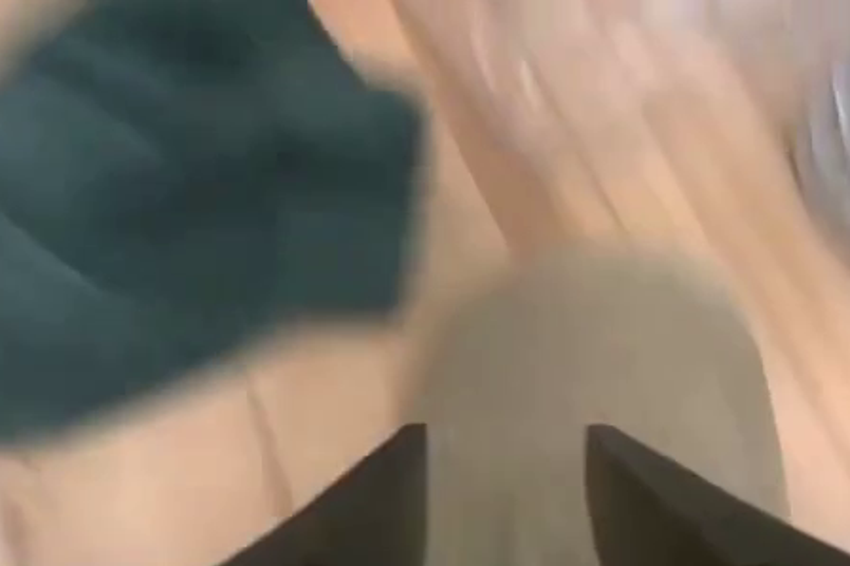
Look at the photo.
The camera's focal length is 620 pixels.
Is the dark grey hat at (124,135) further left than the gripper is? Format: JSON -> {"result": true}
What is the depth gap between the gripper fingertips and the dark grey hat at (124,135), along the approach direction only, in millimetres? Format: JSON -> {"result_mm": 155}
